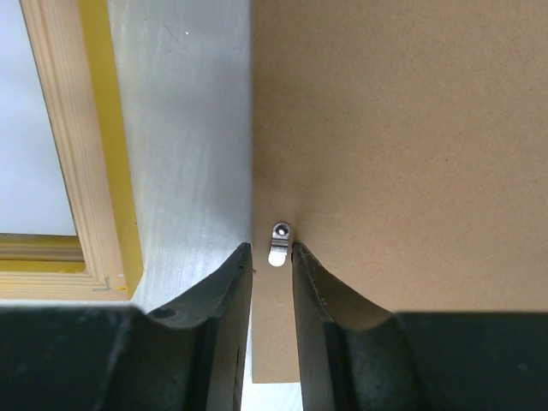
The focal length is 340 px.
Question: How far off is point 145,282 from whoever took this picture?
1. 3.9 centimetres
2. 15.4 centimetres
3. 7.8 centimetres
4. 30.5 centimetres
Answer: 2

Question: If you measured straight from point 321,32 to point 50,30 with a ruler, what would you get?
1. 8.4 centimetres
2. 14.9 centimetres
3. 26.4 centimetres
Answer: 1

Question: Camera-to-point 341,163 range?
1. 13.6 centimetres
2. 7.3 centimetres
3. 3.9 centimetres
4. 25.6 centimetres
Answer: 1

Question: closer one? point 474,169 / point 433,371
1. point 433,371
2. point 474,169
Answer: 1

Question: Tell me the distance from the viewpoint to point 50,30.
1. 9.6 centimetres
2. 5.3 centimetres
3. 2.9 centimetres
Answer: 1

Question: Estimate the camera's range to point 321,32.
1. 37.1 centimetres
2. 20.3 centimetres
3. 11.2 centimetres
Answer: 3

Question: Roughly how far is point 474,169 from point 145,282 in the actual scene?
1. 6.3 centimetres
2. 15.6 centimetres
3. 9.9 centimetres
4. 4.0 centimetres
Answer: 2

